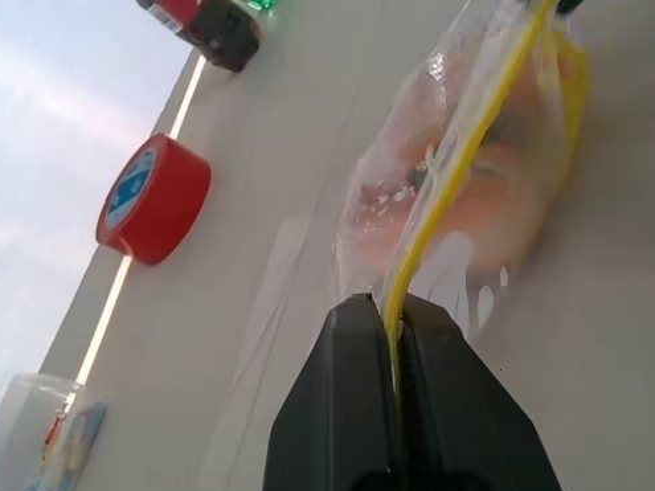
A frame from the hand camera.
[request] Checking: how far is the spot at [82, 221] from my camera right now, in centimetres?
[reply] About 74.1 cm.
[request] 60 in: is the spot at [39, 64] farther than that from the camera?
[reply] no
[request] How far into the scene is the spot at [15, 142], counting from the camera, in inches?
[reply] Maybe 27.4 in.
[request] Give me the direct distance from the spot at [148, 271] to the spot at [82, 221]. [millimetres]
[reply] Estimated: 358 mm.
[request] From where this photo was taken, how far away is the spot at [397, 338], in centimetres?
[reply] I'd say 7.8 cm.
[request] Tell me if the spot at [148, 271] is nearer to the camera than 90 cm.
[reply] yes
